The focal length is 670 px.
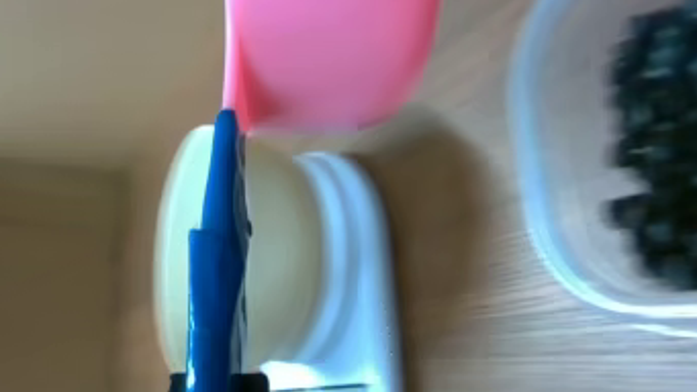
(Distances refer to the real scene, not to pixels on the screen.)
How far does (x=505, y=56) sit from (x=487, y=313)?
0.127 metres

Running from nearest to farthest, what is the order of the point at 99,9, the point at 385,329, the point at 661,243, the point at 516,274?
the point at 661,243
the point at 516,274
the point at 385,329
the point at 99,9

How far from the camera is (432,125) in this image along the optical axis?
39.2 cm

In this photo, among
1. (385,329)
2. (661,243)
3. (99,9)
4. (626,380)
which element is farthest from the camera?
(99,9)

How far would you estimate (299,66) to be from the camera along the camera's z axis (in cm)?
12.2

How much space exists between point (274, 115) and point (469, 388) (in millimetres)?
260

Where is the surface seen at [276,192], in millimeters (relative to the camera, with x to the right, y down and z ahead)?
(-42, -2, 380)

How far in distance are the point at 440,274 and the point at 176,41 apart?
53.9cm

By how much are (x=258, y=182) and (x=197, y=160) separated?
8.8 centimetres

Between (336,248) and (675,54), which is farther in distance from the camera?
(336,248)

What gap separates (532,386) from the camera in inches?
12.37

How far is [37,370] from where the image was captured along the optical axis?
3.360 ft

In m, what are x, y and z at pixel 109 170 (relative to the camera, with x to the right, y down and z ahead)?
(-0.439, -0.048, 1.164)

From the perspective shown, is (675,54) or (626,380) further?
(626,380)

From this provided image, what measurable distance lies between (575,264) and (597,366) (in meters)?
0.097

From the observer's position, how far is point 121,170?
3.824 ft

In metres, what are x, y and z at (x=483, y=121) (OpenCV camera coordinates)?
(0.066, -0.038, 0.356)

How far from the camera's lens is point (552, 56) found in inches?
9.00

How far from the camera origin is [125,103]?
3.040 ft

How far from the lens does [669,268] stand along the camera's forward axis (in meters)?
0.201

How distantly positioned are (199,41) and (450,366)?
0.563 m

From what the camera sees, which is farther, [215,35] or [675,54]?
[215,35]

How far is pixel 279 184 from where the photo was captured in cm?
38.5
